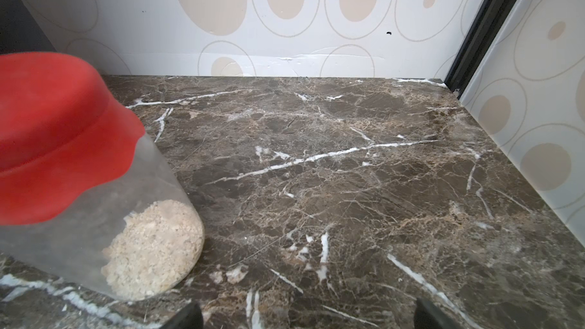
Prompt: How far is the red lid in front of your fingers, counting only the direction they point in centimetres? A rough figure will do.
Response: The gripper's remaining advance to be level with the red lid is 1cm.

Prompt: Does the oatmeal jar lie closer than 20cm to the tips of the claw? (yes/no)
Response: Yes.

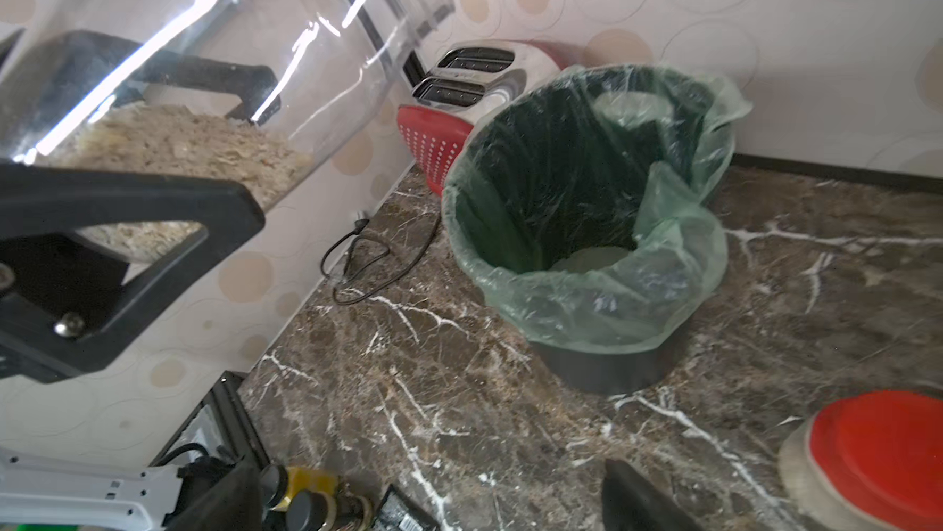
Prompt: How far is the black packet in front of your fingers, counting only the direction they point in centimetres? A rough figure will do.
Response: The gripper's remaining advance to be level with the black packet is 19cm.

